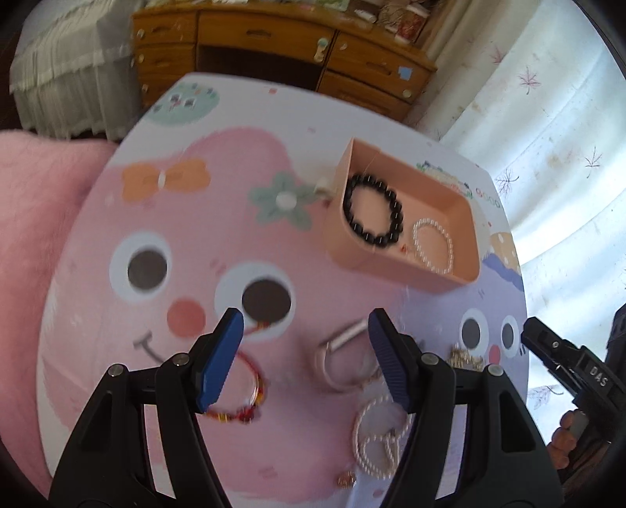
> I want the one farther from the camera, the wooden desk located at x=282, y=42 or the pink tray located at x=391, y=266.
That would be the wooden desk.
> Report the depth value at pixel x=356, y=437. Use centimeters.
Depth: 15.9 cm.
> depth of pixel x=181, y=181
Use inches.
I'd estimate 8.9 in.
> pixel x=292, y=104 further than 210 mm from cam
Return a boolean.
True
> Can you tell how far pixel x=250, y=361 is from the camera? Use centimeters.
Its depth is about 17.3 cm.
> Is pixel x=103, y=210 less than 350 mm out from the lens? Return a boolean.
True
